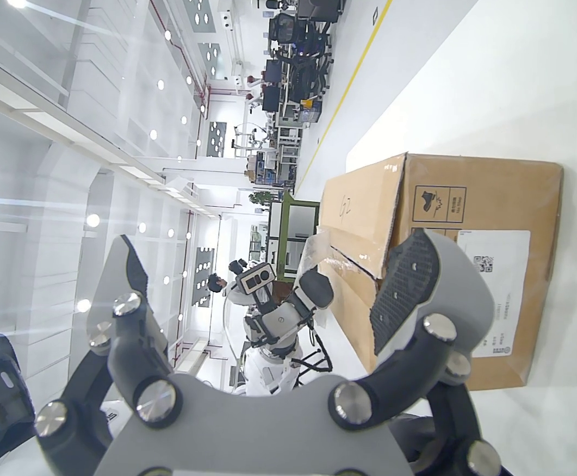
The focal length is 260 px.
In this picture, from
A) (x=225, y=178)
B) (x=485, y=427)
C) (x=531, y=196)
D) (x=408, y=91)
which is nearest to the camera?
(x=531, y=196)

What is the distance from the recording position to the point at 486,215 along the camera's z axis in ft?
0.774

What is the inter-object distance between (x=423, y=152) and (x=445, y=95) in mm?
101

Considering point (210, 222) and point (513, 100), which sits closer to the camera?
point (513, 100)

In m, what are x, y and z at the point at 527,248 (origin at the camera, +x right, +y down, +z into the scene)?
(0.221, 0.011, 0.243)

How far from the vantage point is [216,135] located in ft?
21.682

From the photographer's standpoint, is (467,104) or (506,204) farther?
(467,104)

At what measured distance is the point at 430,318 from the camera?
0.070 meters

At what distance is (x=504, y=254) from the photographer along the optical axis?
9.59 inches

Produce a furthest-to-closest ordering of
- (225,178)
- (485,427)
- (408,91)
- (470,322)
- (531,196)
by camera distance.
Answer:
1. (225,178)
2. (408,91)
3. (485,427)
4. (531,196)
5. (470,322)

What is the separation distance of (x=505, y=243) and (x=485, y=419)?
240 mm

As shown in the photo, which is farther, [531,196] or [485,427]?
[485,427]

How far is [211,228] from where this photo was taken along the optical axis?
22.588ft

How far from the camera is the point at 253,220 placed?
6.743m

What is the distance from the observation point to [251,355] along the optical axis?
50.9 centimetres

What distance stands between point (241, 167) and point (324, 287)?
6.133m

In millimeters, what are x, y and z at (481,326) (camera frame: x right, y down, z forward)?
(51, 24, 72)

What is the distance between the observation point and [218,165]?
607.2 centimetres

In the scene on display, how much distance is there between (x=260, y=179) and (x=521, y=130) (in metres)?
6.520

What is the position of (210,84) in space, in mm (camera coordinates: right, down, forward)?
(-2173, -4225, 6668)

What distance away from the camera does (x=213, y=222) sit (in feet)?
22.536

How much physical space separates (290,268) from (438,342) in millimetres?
2309

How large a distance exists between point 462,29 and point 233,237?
6.733 meters
